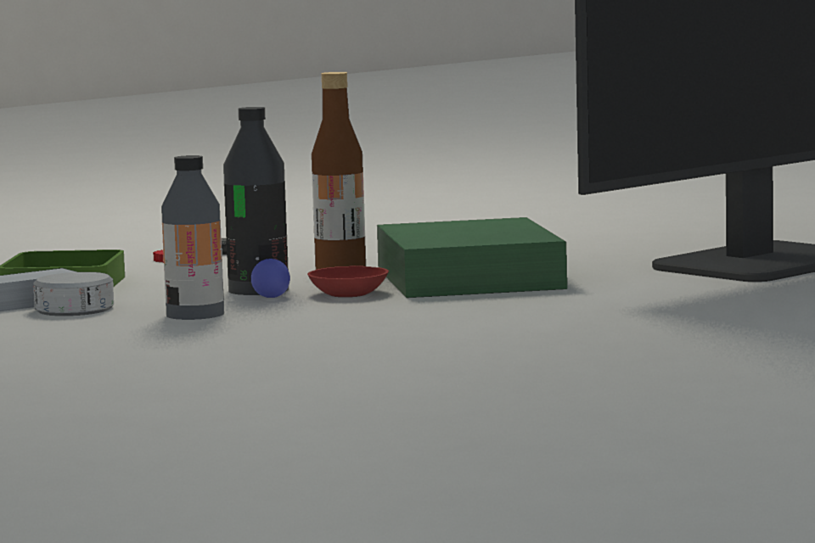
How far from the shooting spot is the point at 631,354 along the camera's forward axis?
2.20 m

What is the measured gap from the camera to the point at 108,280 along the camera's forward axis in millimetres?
2517

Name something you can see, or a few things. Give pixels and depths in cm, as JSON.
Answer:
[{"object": "ball", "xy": [270, 278], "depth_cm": 254.9}, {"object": "bottle", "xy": [253, 202], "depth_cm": 257.8}]

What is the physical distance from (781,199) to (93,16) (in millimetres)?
2493

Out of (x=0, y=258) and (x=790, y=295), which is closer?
(x=790, y=295)

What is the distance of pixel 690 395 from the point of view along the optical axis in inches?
78.96

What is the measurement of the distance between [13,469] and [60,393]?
28.7 centimetres

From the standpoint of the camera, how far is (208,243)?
2445 millimetres

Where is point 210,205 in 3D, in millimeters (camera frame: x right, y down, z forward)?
(-204, -68, 2444)

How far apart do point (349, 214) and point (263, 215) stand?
0.536 feet

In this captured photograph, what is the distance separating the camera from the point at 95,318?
247.5cm

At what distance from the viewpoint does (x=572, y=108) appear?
4799 mm

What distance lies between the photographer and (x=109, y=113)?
5006mm

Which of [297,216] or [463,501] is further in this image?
[297,216]

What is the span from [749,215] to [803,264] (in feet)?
0.31

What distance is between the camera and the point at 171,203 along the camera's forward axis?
2441 millimetres

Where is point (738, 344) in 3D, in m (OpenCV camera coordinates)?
(0.314, 0.069, 2.230)

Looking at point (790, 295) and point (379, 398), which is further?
point (790, 295)
